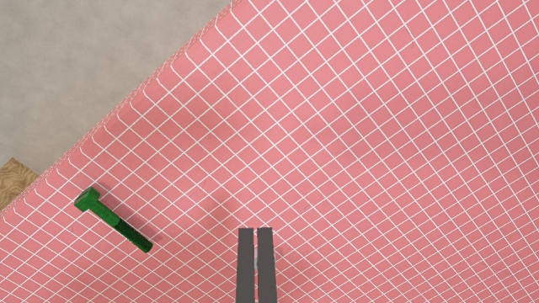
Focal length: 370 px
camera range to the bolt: 17.8 cm
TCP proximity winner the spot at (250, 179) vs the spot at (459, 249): the spot at (250, 179)
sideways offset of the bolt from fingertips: left: 7.0 cm
